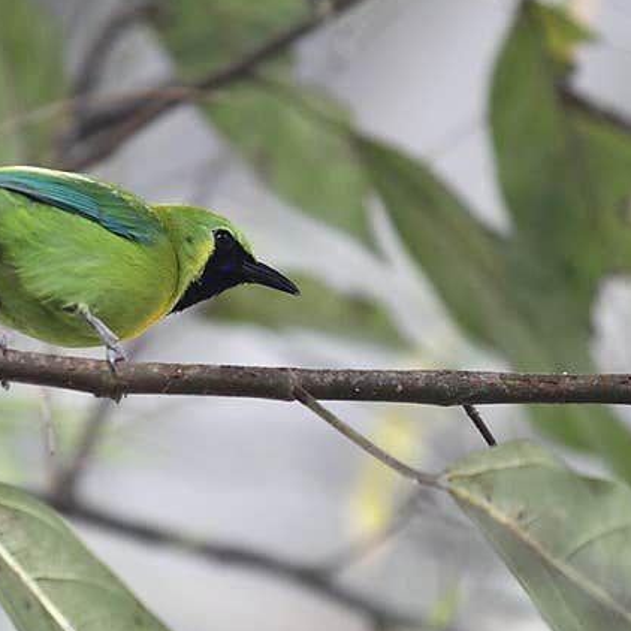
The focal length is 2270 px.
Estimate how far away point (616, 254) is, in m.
0.98
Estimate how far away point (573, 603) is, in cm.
64.7
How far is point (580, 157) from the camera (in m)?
0.98
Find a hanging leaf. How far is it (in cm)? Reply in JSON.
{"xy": [549, 225], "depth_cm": 98.7}
